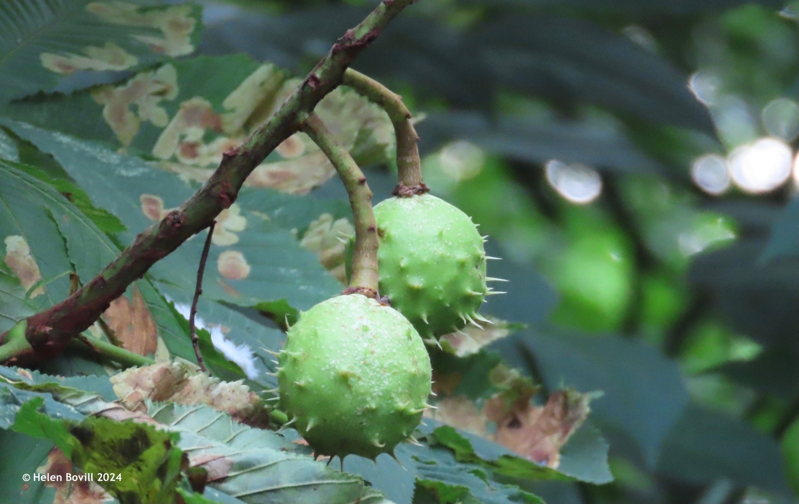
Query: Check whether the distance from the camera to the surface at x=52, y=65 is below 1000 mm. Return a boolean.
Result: True
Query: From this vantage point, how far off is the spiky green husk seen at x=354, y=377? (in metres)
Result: 0.382
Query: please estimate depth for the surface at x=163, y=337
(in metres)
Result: 0.497
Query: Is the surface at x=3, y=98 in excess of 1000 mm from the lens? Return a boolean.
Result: False
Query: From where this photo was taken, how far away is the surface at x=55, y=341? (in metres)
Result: 0.432
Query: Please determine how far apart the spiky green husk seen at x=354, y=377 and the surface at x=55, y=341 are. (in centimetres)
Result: 11.5
